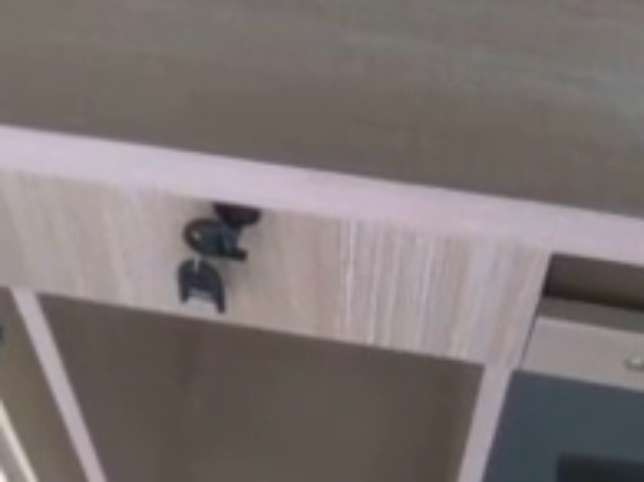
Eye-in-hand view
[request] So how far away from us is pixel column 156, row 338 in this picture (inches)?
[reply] Approximately 36.1 inches.
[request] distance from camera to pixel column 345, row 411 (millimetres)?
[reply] Approximately 1060 millimetres.
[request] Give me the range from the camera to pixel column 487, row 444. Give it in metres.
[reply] Approximately 0.679 metres.
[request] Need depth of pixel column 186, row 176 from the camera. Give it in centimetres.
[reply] Approximately 47.3 centimetres.
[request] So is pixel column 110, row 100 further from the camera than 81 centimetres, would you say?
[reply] Nope.
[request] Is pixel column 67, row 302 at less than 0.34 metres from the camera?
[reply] Nope.
